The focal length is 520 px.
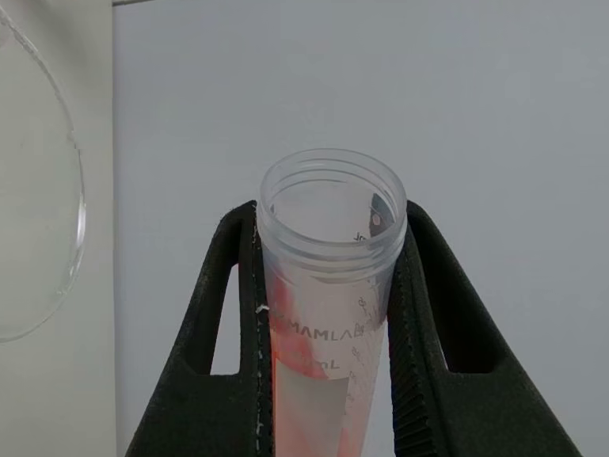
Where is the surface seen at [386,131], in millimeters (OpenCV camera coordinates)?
(60, -71, 382)

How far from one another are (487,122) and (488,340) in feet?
1.033

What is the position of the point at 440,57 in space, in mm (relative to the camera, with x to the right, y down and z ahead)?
(99, -125, 384)

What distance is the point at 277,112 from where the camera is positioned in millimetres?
395

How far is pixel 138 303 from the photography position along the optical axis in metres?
0.389

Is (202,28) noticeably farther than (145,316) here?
Yes

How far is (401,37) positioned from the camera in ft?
1.280

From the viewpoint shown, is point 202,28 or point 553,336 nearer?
point 553,336

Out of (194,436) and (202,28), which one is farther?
(202,28)

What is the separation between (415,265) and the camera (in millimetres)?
106

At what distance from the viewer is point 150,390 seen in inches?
14.95

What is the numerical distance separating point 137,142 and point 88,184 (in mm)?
62

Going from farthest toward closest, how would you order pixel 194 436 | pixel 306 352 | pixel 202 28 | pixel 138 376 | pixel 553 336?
pixel 202 28
pixel 138 376
pixel 553 336
pixel 306 352
pixel 194 436

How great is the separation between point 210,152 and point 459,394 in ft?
1.131

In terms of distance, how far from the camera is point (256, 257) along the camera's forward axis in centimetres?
11.3

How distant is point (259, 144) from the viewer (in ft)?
1.292

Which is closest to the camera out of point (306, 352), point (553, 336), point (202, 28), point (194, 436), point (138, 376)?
point (194, 436)

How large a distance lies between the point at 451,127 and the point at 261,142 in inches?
5.49

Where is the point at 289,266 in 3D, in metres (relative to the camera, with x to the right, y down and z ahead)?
(-0.003, 0.008, 0.107)

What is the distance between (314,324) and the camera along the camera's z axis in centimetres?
11.3

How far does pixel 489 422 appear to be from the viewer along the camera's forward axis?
0.074 metres

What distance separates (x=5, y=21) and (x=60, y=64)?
6.4 centimetres

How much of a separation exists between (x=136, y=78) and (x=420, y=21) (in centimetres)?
22.6
